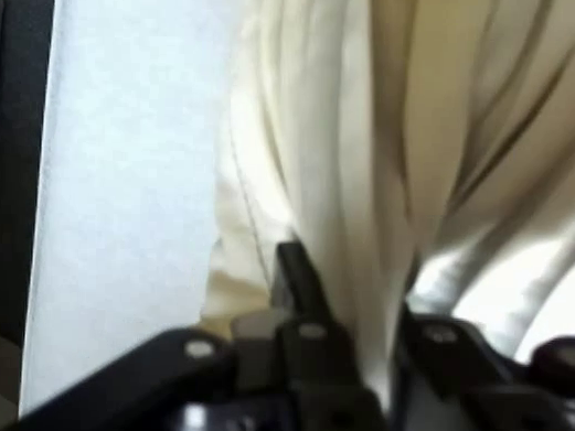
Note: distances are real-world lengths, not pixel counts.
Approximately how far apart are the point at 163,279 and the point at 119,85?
110 millimetres

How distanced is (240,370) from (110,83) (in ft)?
1.14

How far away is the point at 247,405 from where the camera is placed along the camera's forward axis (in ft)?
0.39

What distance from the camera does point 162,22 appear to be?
1.373 ft

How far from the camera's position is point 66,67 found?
46.0 cm

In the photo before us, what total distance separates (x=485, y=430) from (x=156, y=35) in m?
0.35

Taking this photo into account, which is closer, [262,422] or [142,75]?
[262,422]

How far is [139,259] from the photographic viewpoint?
450 mm

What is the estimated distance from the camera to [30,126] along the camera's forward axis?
1145 millimetres

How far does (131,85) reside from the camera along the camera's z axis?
43.5 centimetres

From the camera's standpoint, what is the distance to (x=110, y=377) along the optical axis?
4.33 inches

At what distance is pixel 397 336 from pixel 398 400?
1.1 centimetres

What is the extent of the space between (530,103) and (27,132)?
1062mm

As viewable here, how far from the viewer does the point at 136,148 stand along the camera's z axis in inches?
17.28

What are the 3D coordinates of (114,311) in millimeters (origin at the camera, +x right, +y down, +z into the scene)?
(-102, 57, 469)

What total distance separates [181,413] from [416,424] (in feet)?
0.14

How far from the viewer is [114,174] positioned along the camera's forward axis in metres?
0.45

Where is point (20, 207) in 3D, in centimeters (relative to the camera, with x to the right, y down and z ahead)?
(-40.1, -1.2, 117.4)

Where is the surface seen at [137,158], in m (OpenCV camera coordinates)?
(-0.083, -0.032, 0.440)
